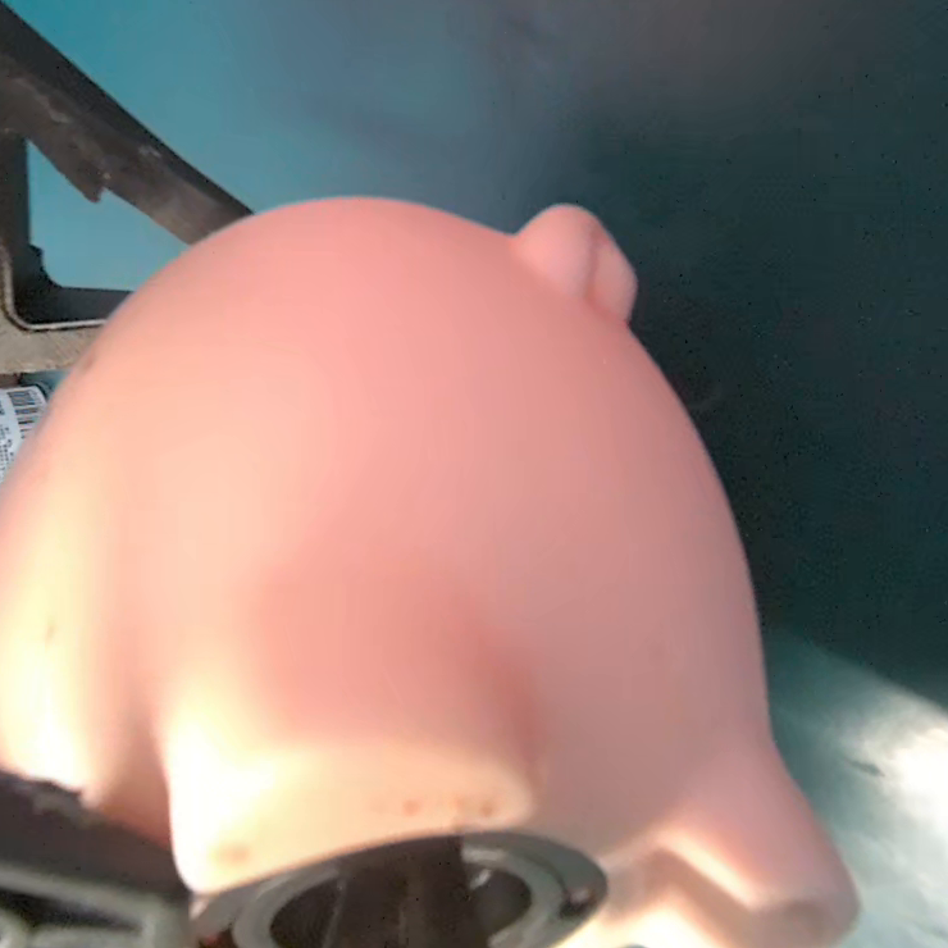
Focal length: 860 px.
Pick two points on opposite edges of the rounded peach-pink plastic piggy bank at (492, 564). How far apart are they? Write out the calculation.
Actual size ≈ 7.1 cm
Edge pixels: (359, 847), (631, 270)
Size in the image = √((631 − 359)² + (847 − 270)²) = 638 px
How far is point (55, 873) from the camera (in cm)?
7.2
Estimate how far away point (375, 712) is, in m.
0.074
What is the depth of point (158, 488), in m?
0.085
